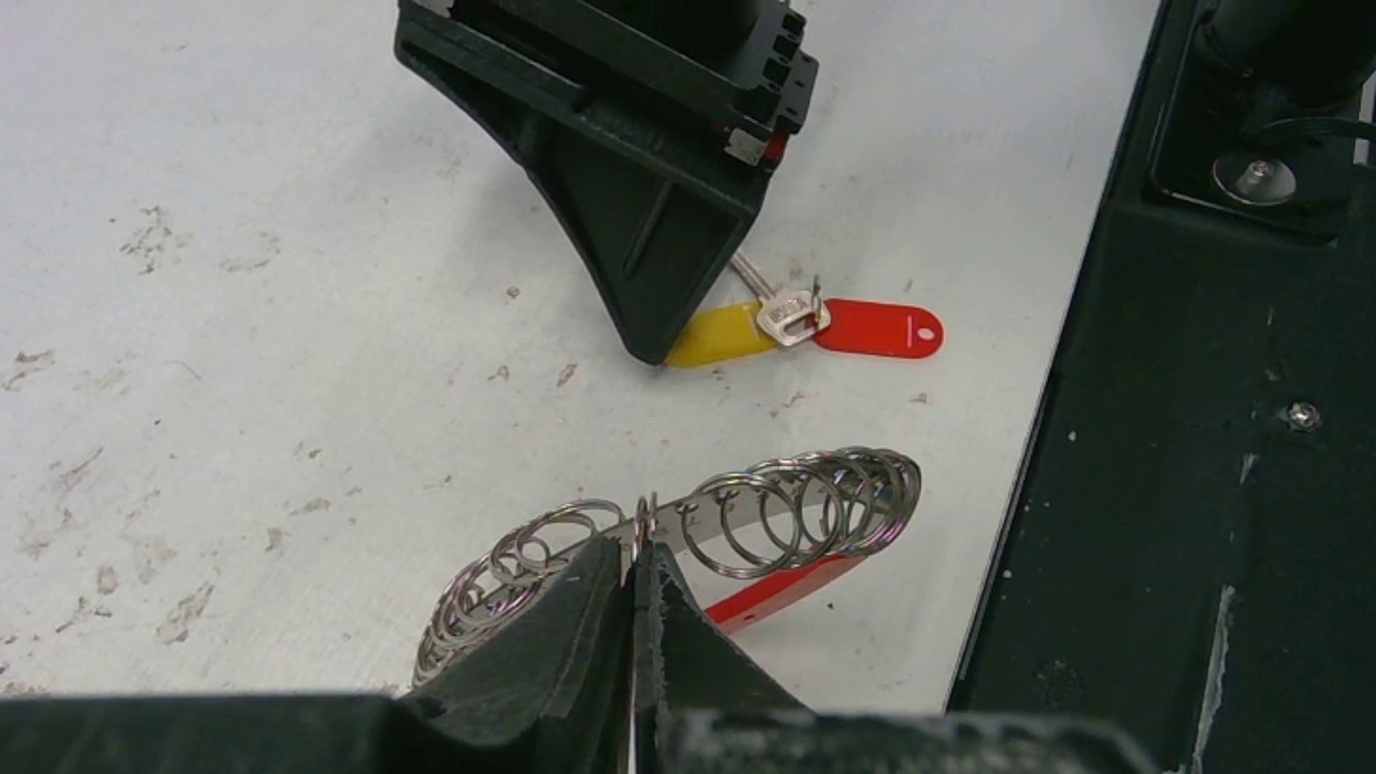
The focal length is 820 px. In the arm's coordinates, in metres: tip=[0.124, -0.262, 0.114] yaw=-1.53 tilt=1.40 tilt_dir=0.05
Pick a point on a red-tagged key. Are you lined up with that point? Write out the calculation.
Red-tagged key: at (878, 329)
Where the gripper would land if it went straight down: (654, 695)
Offset right in the image ≈ 0.080 m
Offset up in the image ≈ 0.131 m
Image right, in the arm's axes = (cos(yaw), sin(yaw)) = (cos(-1.53), sin(-1.53)) = (0.041, -0.999)
Image up, in the arm's axes = (-sin(yaw), cos(yaw)) = (0.999, 0.041)
Move = offset right × image right + offset up × image up = 0.080 × (0.041, -0.999) + 0.131 × (0.999, 0.041) = (0.134, -0.075) m
Goal = tip + move = (0.124, -0.262) + (0.134, -0.075) = (0.258, -0.337) m
Length of the move = √(0.134² + (-0.075)²) = 0.154 m
Lined up (within 0.02 m)? 0.154 ≥ 0.02, so no
